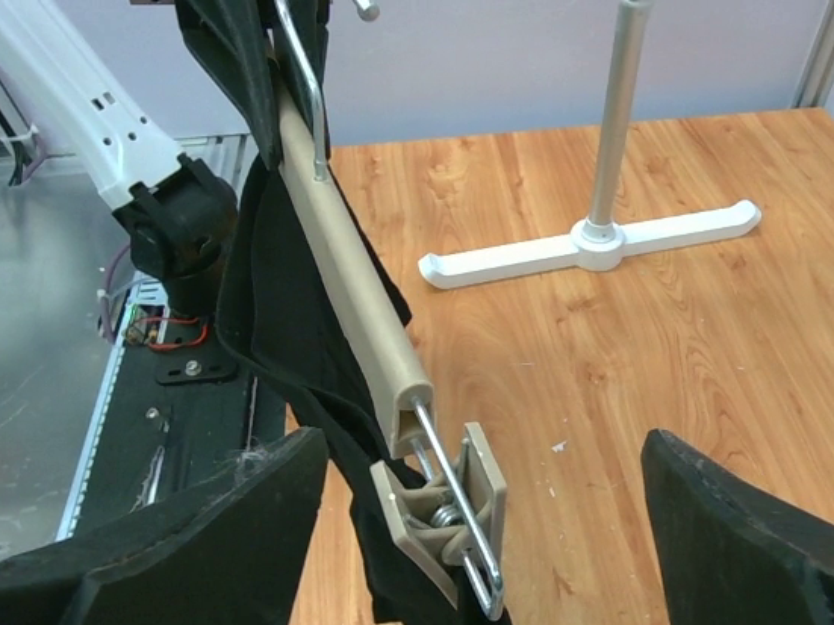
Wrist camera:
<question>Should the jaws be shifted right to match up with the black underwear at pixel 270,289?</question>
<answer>no</answer>
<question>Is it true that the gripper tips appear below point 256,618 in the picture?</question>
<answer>no</answer>
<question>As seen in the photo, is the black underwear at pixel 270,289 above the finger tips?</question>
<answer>yes</answer>
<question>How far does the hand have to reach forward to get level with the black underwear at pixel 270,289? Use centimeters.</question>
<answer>10</answer>
